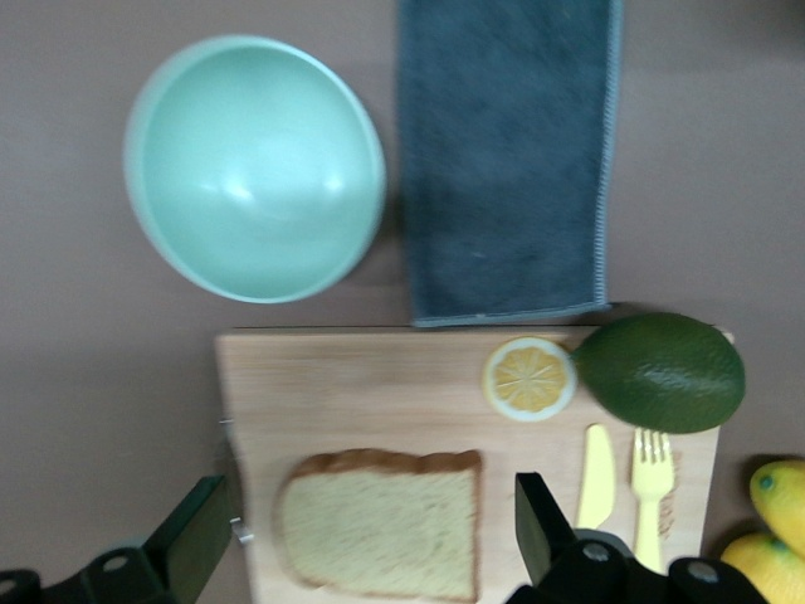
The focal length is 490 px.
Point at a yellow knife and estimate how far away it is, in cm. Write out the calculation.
Location: (596, 503)
Opposite edges: (583, 475), (614, 478)
Apparent span = sqrt((614 - 583)**2 + (478 - 475)**2) = 31 px
Actual span ~ 2.1 cm
Depth = focal length * actual span / apparent span = 490 * 2.1 / 31 = 33.2 cm
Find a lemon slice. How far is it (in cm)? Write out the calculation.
Location: (530, 374)
Opposite edges: (498, 410), (560, 347)
Apparent span = sqrt((560 - 498)**2 + (410 - 347)**2) = 88 px
Actual span ~ 5.8 cm
Depth = focal length * actual span / apparent span = 490 * 5.8 / 88 = 32.3 cm
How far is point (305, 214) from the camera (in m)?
0.290
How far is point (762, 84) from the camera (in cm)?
26.8
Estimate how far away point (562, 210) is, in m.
0.291
